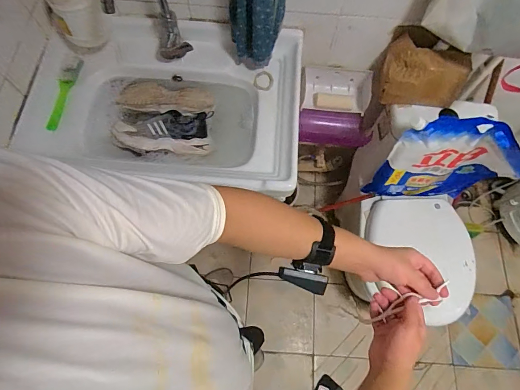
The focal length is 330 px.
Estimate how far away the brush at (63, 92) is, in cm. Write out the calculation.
Edge pixels: (76, 56), (46, 129)
Real size across the view ≈ 20.5 cm
Size in pixels = √((76 − 46)² + (129 − 56)²) = 79 px
Depth = focal length × real size ÷ size in pixels = 330 × 20.5 ÷ 79 = 85.6 cm
